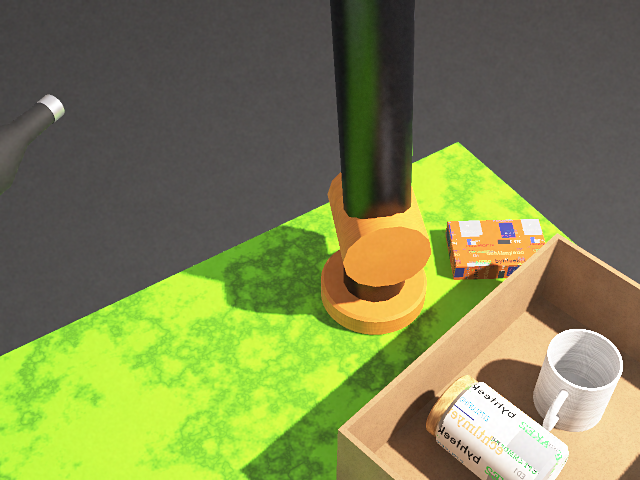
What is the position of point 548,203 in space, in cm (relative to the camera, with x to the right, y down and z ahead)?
(62.0, -9.9, 235.5)

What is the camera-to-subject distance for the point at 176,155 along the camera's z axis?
8.150ft

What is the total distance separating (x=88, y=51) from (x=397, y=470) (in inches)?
85.89

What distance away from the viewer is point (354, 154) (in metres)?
0.956

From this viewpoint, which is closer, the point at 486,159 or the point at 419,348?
the point at 419,348

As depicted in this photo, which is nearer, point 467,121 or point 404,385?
point 404,385

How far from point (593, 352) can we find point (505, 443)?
0.191 meters

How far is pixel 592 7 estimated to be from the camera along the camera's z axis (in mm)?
2994

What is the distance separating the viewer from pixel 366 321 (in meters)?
1.122

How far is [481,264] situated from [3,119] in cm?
186.5

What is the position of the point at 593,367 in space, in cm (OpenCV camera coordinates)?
(33.6, 15.7, 106.7)

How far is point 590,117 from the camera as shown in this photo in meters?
2.599

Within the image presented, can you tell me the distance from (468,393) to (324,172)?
1.511m

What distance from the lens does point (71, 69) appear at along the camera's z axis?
2.756 m

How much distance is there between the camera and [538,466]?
92.1cm

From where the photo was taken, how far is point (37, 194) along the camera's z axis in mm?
2377

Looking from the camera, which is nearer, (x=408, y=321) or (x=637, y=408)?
(x=637, y=408)

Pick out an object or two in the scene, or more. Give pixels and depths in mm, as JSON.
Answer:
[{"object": "jar", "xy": [493, 434], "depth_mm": 948}, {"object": "mug", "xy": [582, 369], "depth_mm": 1083}]
